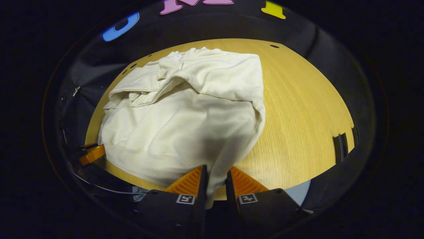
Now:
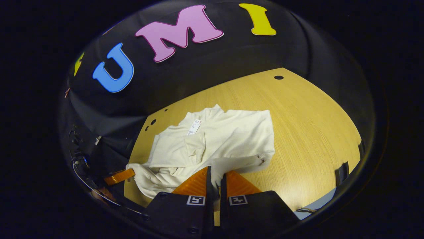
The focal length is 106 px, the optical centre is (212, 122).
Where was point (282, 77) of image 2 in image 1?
[278, 47]
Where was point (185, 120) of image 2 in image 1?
[167, 57]
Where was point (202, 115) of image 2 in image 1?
[185, 53]
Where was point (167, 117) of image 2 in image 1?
[149, 60]
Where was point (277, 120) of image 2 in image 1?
[266, 65]
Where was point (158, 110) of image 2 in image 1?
[142, 57]
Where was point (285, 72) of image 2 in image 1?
[282, 47]
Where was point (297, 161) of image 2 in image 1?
[290, 102]
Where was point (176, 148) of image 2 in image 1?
[147, 75]
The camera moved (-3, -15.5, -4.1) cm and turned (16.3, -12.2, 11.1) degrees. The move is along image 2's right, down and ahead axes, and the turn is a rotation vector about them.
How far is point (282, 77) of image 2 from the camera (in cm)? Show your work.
In image 1: (278, 47)
Lens distortion: too large to triangulate
Estimated depth: about 46.4 cm
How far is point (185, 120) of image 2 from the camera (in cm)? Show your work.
In image 1: (167, 57)
Lens distortion: too large to triangulate
Estimated depth: about 49.5 cm
